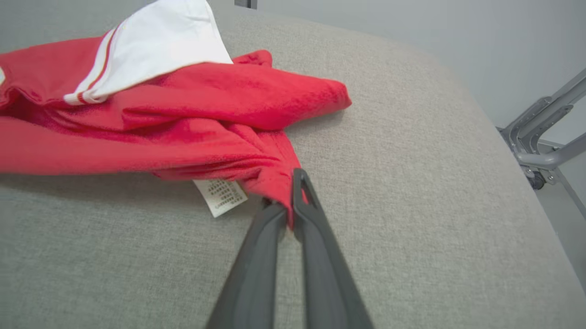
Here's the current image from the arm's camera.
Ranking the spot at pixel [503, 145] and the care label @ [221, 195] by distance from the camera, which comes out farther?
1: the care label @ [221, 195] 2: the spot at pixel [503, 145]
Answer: 2
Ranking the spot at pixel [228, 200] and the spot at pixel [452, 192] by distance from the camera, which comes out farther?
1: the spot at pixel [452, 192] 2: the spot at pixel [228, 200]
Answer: 1
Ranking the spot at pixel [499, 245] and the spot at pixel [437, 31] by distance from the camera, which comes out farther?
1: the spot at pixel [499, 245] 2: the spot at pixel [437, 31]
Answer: 2
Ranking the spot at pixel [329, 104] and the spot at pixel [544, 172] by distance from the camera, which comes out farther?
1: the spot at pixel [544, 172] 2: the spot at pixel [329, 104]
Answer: 1
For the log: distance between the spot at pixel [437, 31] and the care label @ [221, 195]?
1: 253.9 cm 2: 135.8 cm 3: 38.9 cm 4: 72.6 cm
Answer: 4
